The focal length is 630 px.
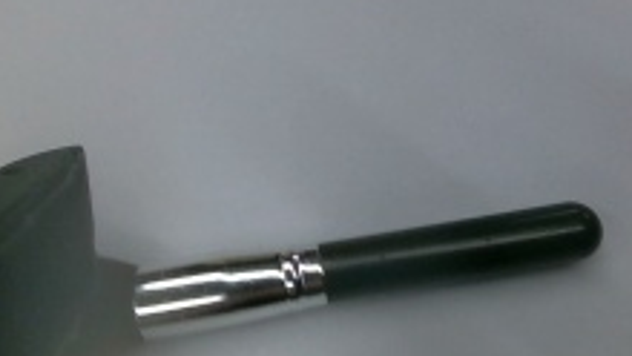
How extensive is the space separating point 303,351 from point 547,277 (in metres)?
0.073

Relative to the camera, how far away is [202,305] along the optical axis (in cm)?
17.0

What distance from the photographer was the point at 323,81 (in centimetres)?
21.1

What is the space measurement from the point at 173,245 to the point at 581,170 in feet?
0.420

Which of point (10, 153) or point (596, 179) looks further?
point (10, 153)

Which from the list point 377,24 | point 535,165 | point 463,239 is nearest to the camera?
point 463,239

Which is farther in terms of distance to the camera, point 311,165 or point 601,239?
point 311,165

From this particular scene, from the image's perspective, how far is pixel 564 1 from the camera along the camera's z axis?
21.4cm

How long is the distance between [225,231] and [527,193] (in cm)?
9.3

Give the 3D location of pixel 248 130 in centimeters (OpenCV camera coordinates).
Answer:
(-2.2, -1.6, 20.6)

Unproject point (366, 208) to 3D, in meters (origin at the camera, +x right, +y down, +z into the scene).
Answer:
(0.016, 0.009, 0.194)

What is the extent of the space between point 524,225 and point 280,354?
0.077m

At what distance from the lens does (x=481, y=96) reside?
0.204 meters

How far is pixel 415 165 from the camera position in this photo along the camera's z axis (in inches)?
7.77

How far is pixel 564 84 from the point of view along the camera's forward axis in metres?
0.203

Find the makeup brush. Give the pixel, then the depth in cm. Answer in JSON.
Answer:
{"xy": [366, 265], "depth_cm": 17.3}

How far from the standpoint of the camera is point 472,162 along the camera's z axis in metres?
0.196

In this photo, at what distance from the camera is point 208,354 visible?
183mm
